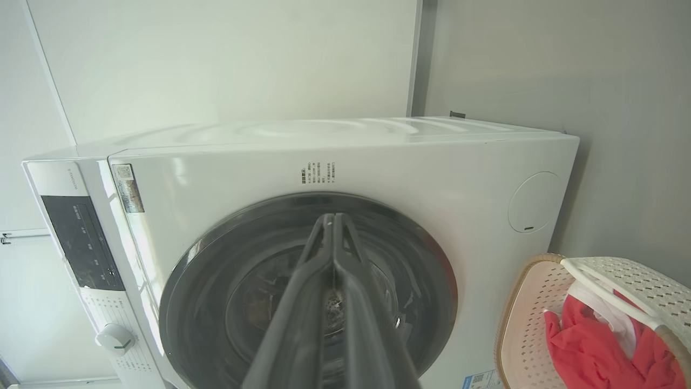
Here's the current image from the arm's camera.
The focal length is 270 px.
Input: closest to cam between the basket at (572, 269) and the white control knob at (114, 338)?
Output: Pretty sure it's the basket.
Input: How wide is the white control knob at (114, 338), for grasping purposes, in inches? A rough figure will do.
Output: That'd be about 2 in.
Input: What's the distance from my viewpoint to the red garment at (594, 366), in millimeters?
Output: Estimated at 358 mm.
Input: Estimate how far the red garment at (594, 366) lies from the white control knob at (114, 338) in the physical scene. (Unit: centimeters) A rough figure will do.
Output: Around 75 cm, point to point.
